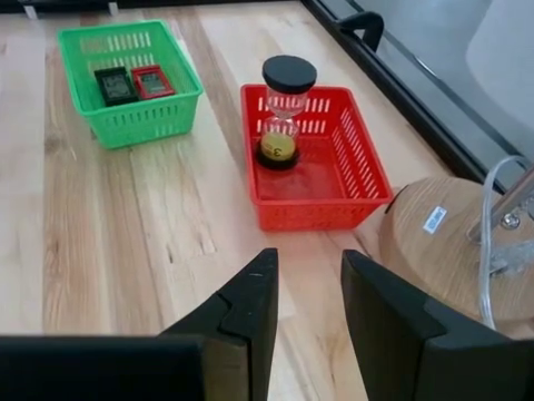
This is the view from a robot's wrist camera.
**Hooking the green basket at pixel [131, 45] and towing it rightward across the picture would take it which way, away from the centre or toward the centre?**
toward the centre

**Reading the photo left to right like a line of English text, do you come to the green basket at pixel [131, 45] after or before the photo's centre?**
before

